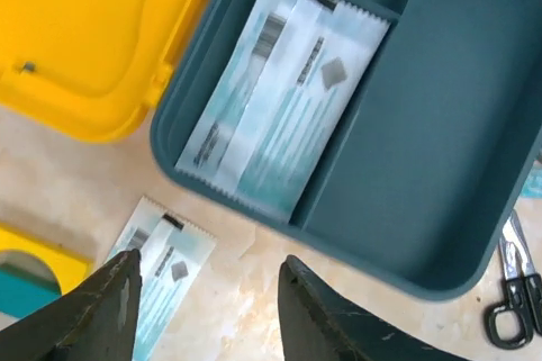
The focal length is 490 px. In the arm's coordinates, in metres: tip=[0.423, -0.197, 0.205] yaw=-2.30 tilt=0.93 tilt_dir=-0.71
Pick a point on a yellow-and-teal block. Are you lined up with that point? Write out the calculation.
Yellow-and-teal block: at (15, 292)
Spot straight below the gripper: (210, 250)
Error right in the image: about -0.124 m
Error up in the image: about -0.028 m
Image right, in the arm's axes = (cos(yaw), sin(yaw)) = (cos(-2.30), sin(-2.30)) = (-0.666, -0.746)
Image up, in the arm's axes = (-sin(yaw), cos(yaw)) = (0.746, -0.666)
Move = error right * image right + error up * image up = -0.124 * (-0.666, -0.746) + (-0.028) * (0.746, -0.666) = (0.062, 0.111) m
Target = tip + move = (0.423, -0.197) + (0.062, 0.111) = (0.485, -0.086) m
Distance to move = sqrt(0.062^2 + 0.111^2) = 0.127 m
Lined up (within 0.02 m)? 0.127 >= 0.02, so no
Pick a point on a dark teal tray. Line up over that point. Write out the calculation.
Dark teal tray: at (451, 104)
Spot straight below the gripper: (210, 250)
Error right in the image: about 0.115 m
Error up in the image: about 0.074 m
Image right, in the arm's axes = (cos(yaw), sin(yaw)) = (cos(-2.30), sin(-2.30)) = (-0.666, -0.746)
Image up, in the arm's axes = (-sin(yaw), cos(yaw)) = (0.746, -0.666)
Move = error right * image right + error up * image up = 0.115 * (-0.666, -0.746) + 0.074 * (0.746, -0.666) = (-0.021, -0.135) m
Target = tip + move = (0.423, -0.197) + (-0.021, -0.135) = (0.402, -0.332) m
Distance to move = sqrt((-0.021)^2 + (-0.135)^2) = 0.137 m
Lined up to begin with (within 0.02 m)? 0.137 >= 0.02, so no
